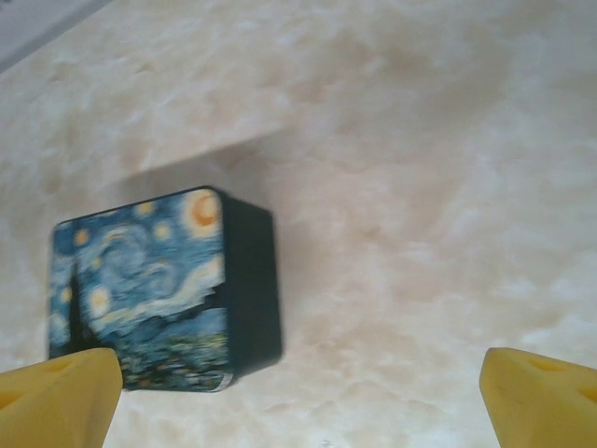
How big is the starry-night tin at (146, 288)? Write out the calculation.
Real span ~ 18.4 cm
Opposite edges: (49, 288), (277, 288)
Apparent span = 277 - 49 = 228 px
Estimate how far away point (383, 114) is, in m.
0.275
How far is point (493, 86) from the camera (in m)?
0.245
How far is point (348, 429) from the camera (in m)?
0.253
